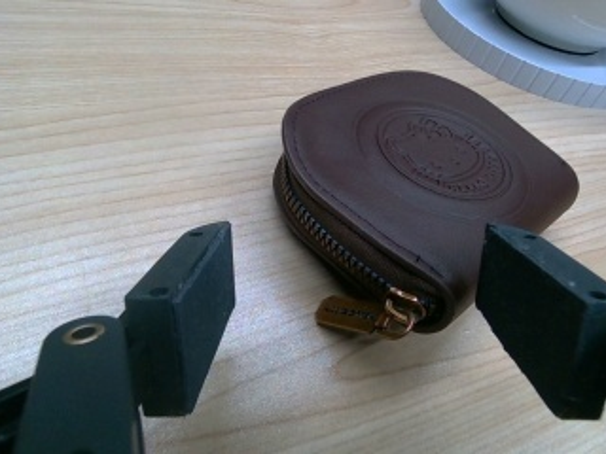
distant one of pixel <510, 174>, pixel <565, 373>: pixel <510, 174>
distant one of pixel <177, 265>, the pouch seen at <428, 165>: the pouch seen at <428, 165>
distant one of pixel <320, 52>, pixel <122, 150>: pixel <320, 52>
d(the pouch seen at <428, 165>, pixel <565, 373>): 8 cm
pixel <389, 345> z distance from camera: 13 cm
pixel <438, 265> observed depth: 11 cm
